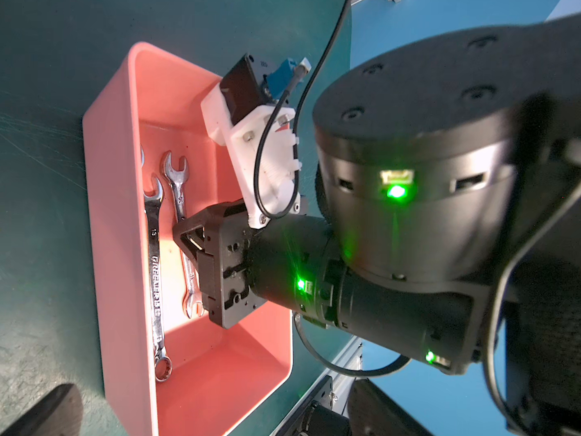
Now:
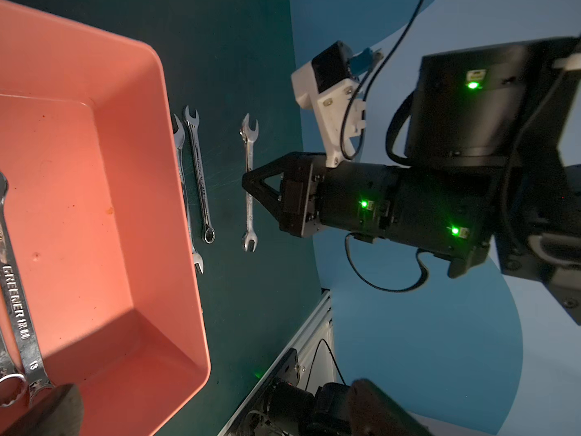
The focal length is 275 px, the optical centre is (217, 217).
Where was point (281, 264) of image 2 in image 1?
hidden
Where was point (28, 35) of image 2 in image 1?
hidden
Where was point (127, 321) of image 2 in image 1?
hidden
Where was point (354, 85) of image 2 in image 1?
moved
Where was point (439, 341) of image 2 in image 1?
[471, 392]
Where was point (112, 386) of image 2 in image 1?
[207, 369]
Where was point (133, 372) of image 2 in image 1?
[221, 362]
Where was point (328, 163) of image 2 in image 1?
moved
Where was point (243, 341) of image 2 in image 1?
hidden
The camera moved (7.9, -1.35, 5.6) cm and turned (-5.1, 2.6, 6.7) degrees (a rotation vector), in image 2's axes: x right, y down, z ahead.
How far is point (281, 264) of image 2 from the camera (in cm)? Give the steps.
In image 1: hidden, so can't triangulate
Estimated depth ~ 48.0 cm
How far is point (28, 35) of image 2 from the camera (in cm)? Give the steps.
In image 1: hidden, so can't triangulate
Estimated depth ~ 13.6 cm
